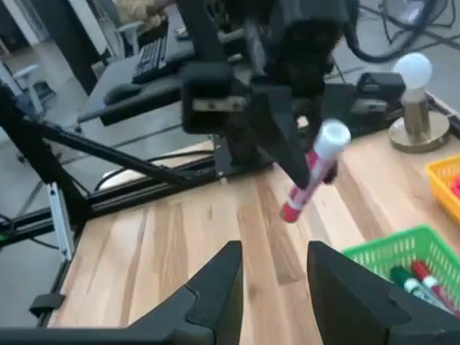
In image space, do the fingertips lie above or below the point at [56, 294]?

The fingertips appear above the point at [56, 294] in the shot.

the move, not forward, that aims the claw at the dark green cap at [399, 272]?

You'd go 17.4 cm to the right and 17.6 cm down.

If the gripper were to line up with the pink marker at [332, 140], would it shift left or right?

It's right for the pink marker at [332, 140].

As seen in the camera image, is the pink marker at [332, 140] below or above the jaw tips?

In the camera image, the pink marker at [332, 140] is above the jaw tips.

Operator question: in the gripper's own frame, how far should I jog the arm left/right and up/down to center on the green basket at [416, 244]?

To center the green basket at [416, 244] on the tool axis, the gripper moves 19.5 cm to the right and 14.5 cm down.

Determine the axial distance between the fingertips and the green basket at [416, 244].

Looks like 26.7 cm.

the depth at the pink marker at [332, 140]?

23.4 cm or so.

